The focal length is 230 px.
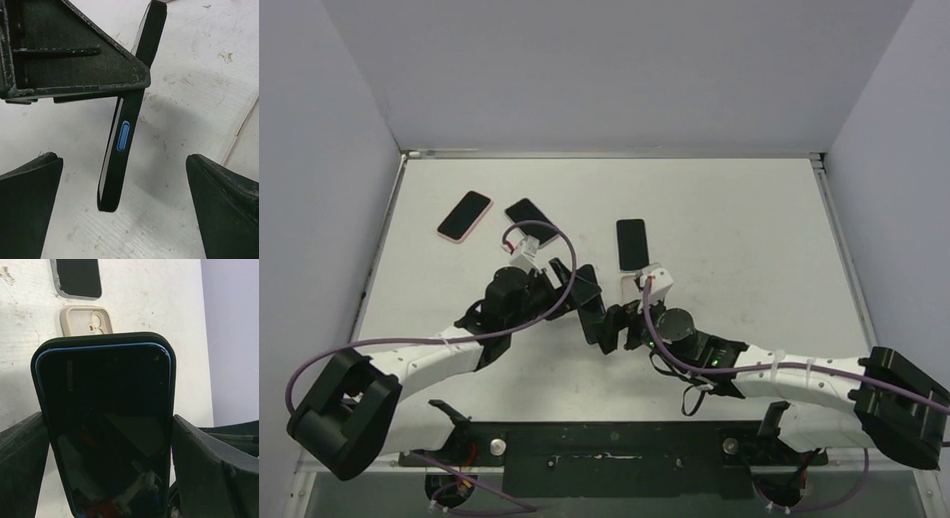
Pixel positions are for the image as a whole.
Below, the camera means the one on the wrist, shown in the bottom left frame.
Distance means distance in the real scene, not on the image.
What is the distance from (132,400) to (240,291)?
67.5 cm

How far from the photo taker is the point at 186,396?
54.7cm

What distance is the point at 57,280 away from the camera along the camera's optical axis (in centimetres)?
24.6

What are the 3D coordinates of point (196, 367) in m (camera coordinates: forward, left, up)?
(0.611, -0.172, 0.055)

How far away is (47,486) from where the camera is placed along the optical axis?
0.23m

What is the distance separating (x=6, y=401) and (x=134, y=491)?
0.13 m

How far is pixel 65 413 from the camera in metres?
0.13

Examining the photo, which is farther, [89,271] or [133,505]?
[89,271]

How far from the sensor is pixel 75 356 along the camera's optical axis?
116 millimetres

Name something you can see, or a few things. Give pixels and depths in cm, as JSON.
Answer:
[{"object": "phone", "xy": [106, 437], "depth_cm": 14.0}]

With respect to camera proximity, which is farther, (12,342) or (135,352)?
(12,342)

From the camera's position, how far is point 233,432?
208 millimetres

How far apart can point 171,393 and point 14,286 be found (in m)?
0.18

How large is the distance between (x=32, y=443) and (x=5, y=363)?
121mm

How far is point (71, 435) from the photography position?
5.43 inches

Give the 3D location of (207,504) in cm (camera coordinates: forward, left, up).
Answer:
(8.4, -2.8, -4.2)

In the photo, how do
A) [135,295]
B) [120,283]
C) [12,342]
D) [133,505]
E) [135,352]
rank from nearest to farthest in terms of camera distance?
[135,352] < [133,505] < [12,342] < [120,283] < [135,295]

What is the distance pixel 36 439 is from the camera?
0.12 meters
